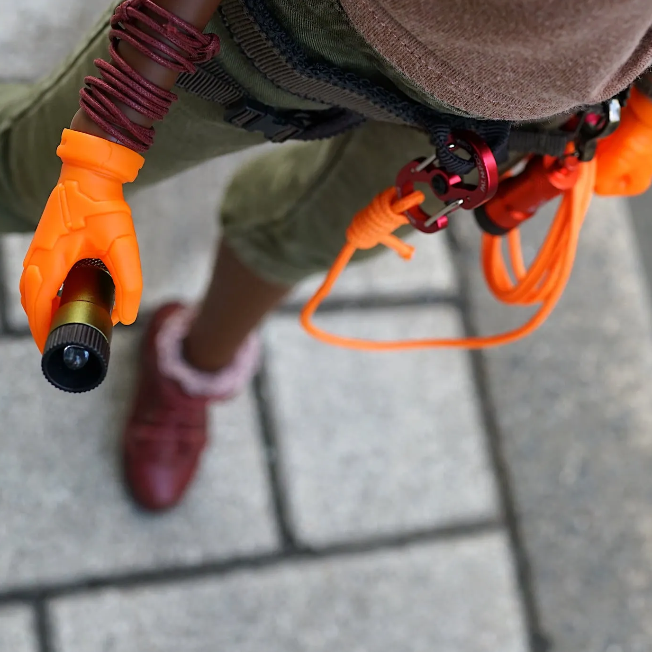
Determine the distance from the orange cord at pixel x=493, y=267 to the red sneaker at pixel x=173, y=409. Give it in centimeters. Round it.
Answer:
My estimate is 7 cm.
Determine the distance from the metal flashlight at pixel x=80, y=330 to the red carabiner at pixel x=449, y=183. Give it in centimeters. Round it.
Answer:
My estimate is 5 cm.
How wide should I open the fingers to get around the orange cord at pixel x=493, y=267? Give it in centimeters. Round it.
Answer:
Around 2 cm across.
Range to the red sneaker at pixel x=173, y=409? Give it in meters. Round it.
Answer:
Its depth is about 0.33 m.
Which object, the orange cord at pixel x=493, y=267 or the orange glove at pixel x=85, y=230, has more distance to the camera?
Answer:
Farther: the orange cord
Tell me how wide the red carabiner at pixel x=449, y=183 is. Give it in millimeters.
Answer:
About 8 mm.
